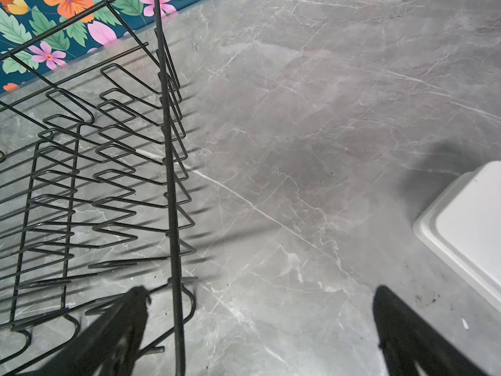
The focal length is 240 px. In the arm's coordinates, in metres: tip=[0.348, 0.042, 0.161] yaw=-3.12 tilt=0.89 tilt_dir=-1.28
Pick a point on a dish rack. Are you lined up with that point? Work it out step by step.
Dish rack: at (19, 239)
Going straight down, the gripper lands at: (302, 278)
Error right in the picture ~ -0.401 m
Error up in the picture ~ 0.045 m
Picture right, in the arm's axes = (cos(yaw), sin(yaw)) = (cos(-3.12), sin(-3.12)) = (-1.000, -0.022)
Picture up, in the arm's axes = (-sin(yaw), cos(yaw)) = (0.022, -1.000)
Move = error right * picture right + error up * picture up = -0.401 * (-1.000, -0.022) + 0.045 * (0.022, -1.000) = (0.402, -0.036) m
Target = tip + move = (0.348, 0.042) + (0.402, -0.036) = (0.750, 0.006) m
Distance to move = sqrt(0.402**2 + (-0.036)**2) = 0.404 m
Lined up (within 0.02 m)? 0.404 >= 0.02, so no
